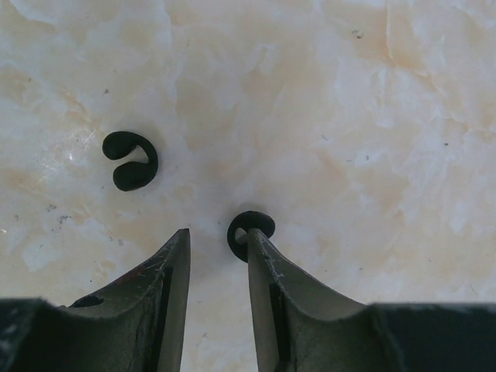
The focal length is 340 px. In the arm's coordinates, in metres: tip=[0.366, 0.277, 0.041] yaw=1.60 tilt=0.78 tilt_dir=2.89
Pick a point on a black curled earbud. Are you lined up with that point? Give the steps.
Black curled earbud: at (135, 173)
Spot straight below the gripper: (207, 222)
Gap right in the picture ≈ -0.035 m
Gap up in the picture ≈ 0.026 m
Picture right, in the arm's axes = (cos(yaw), sin(yaw)) = (cos(1.60), sin(1.60)) = (-0.029, 1.000)
Picture up, in the arm's axes = (-sin(yaw), cos(yaw)) = (-1.000, -0.029)
Move = gap right × picture right + gap up × picture up = -0.035 × (-0.029, 1.000) + 0.026 × (-1.000, -0.029) = (-0.025, -0.036) m
New position = tip + move = (0.366, 0.277) + (-0.025, -0.036) = (0.341, 0.241) m
Distance to move = √((-0.025)² + (-0.036)²) = 0.044 m
Lined up (within 0.02 m)? 0.044 ≥ 0.02, so no
